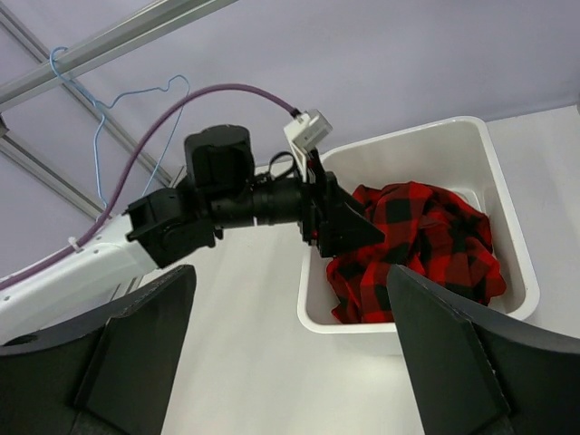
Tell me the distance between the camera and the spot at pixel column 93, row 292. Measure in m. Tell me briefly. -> I'd estimate 0.379 metres.
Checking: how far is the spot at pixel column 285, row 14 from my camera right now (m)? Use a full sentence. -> The camera is 0.684 metres from the spot at pixel column 285, row 14.
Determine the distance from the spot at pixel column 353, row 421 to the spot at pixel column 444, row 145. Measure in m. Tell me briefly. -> About 0.469 metres.
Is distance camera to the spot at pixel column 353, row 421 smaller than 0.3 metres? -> No.
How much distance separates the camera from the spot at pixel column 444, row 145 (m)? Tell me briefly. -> Roughly 0.612 metres from the viewpoint.
